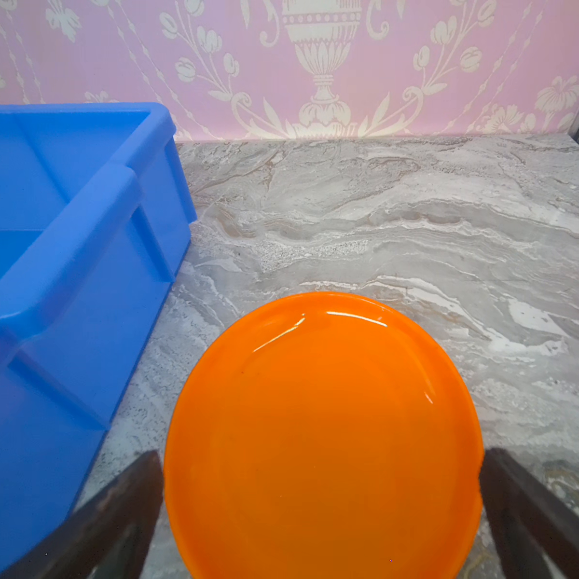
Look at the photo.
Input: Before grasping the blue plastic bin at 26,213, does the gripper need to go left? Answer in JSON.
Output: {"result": true}
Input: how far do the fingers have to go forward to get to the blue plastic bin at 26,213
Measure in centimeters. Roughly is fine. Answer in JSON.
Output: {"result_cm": 21}
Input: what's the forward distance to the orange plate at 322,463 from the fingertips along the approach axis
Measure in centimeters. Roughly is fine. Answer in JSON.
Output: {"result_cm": 4}
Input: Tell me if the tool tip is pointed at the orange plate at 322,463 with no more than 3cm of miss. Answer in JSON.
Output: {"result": false}
